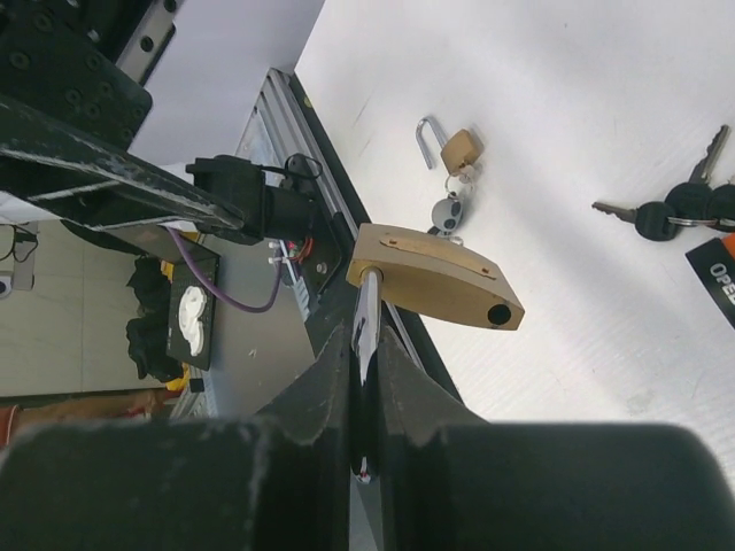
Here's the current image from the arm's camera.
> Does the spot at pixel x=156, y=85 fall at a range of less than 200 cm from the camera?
Yes.
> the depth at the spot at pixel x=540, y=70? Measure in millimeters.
Its depth is about 322 mm.
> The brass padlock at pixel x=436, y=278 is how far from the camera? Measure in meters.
0.159 m, roughly.
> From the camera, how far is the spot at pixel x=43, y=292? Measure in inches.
That's 98.4 in.
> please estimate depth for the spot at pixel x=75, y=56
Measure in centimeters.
16.1 cm.
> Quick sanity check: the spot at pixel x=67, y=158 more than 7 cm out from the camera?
Yes.
